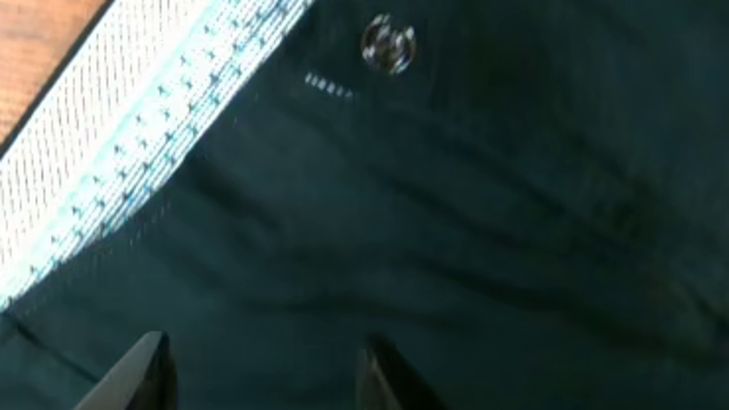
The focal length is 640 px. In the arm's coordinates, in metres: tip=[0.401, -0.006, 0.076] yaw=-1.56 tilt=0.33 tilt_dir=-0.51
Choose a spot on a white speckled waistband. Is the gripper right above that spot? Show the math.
White speckled waistband: pixel (174, 117)
Spot straight below the gripper: (215, 203)
Error right in the image: about -0.011 m
Error up in the image: about 0.025 m
Image right, in the arm's axes = (cos(yaw), sin(yaw)) = (cos(-1.56), sin(-1.56)) = (0.011, -1.000)
Image up, in the arm's axes = (-sin(yaw), cos(yaw)) = (1.000, 0.011)
Move = error right * image right + error up * image up = -0.011 * (0.011, -1.000) + 0.025 * (1.000, 0.011) = (0.025, 0.011) m
Goal = tip + move = (0.401, -0.006) + (0.025, 0.011) = (0.426, 0.005) m
Distance to move = sqrt(0.025^2 + 0.011^2) = 0.027 m
Lined up (within 0.02 m)? 0.027 >= 0.02, so no
